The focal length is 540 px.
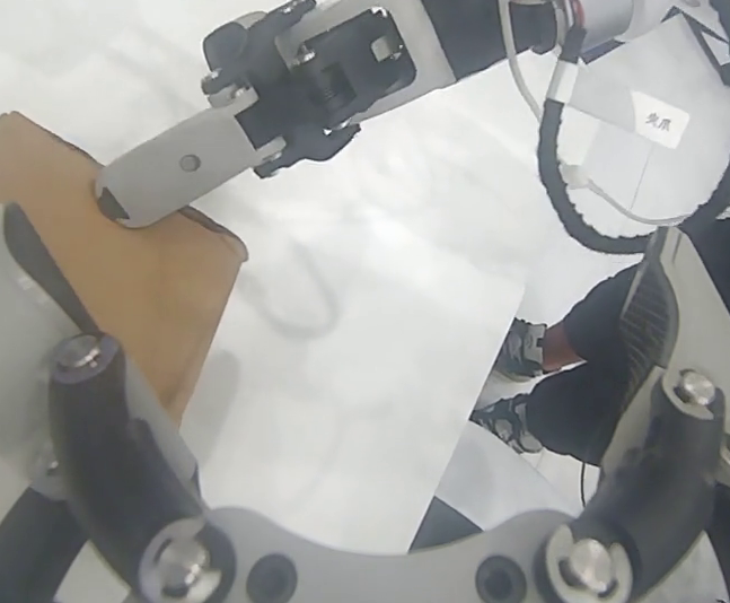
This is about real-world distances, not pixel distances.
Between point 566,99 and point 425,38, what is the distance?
52mm

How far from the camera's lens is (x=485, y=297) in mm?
371

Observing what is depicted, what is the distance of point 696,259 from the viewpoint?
110mm

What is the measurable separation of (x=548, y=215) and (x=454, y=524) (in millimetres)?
466

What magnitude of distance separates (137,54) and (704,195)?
8.676 ft

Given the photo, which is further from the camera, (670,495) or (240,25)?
(240,25)

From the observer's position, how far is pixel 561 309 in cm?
151.9

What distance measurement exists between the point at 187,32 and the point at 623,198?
6.192ft

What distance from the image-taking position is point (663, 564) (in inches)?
2.63

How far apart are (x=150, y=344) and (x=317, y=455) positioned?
5.32 inches

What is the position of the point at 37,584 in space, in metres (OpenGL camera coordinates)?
(-0.042, -0.036, -0.076)

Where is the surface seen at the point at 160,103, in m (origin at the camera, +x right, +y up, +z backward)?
(-0.103, 0.099, -0.263)

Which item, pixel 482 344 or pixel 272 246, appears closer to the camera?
pixel 272 246

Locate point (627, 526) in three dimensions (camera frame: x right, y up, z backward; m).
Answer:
(0.032, -0.027, -0.068)

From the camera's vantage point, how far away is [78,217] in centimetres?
15.8

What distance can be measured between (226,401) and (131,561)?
19.6 cm

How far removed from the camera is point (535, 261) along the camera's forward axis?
0.410 m

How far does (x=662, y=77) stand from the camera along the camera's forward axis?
231.1 centimetres

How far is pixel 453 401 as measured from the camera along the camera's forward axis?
0.339 m

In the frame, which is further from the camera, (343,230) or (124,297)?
(343,230)

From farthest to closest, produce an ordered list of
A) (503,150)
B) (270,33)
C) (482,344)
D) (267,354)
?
1. (503,150)
2. (482,344)
3. (267,354)
4. (270,33)

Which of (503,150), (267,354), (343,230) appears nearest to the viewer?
(267,354)

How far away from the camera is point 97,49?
0.248 metres
